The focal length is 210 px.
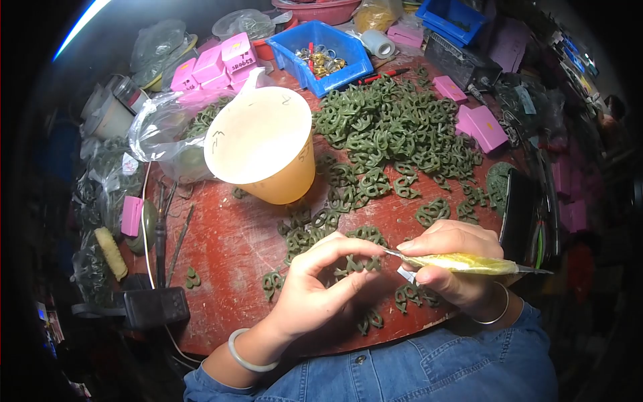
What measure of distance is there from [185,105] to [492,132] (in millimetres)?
519

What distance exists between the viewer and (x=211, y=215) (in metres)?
0.288

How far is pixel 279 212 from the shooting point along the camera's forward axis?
28.6 centimetres

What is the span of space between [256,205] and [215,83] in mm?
225

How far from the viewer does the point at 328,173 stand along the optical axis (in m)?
0.285

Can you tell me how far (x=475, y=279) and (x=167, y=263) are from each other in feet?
1.440

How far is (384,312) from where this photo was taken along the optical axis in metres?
0.248

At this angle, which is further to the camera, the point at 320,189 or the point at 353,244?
the point at 320,189

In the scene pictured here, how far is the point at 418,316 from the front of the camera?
9.63 inches

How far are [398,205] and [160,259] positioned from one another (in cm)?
40.1

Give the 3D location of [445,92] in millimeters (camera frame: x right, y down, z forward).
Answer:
(221, -230, 306)

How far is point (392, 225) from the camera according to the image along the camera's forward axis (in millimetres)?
274

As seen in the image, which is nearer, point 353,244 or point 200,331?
point 353,244

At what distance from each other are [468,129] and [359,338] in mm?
366

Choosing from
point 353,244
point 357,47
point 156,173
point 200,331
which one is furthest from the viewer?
point 156,173

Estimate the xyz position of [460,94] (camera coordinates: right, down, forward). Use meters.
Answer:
(0.255, -0.232, 0.301)

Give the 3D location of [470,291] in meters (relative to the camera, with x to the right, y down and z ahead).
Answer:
(0.121, 0.070, 0.140)

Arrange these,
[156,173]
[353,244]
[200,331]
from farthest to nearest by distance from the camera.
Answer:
[156,173] → [200,331] → [353,244]

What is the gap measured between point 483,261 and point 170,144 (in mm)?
357

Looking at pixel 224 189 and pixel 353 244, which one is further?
pixel 224 189

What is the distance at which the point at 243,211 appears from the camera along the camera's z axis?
28.9cm

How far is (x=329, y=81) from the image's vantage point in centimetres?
28.6

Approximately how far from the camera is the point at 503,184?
256 mm
